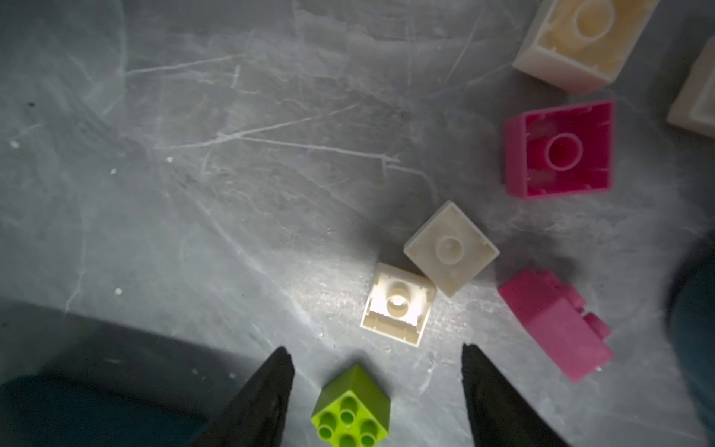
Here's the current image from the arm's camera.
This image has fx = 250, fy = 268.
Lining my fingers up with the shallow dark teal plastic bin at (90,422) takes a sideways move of 17.5 cm to the left.
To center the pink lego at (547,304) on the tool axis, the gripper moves 7.1 cm to the right and 1.2 cm up.
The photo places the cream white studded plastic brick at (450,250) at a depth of 12.0 cm.
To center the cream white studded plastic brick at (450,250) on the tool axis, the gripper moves 3.8 cm to the right and 2.0 cm up.
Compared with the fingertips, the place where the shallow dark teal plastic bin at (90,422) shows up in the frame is lower.
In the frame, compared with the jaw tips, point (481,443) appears lower.
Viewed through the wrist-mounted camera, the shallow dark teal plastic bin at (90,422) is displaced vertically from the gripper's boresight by 9.0 cm down.
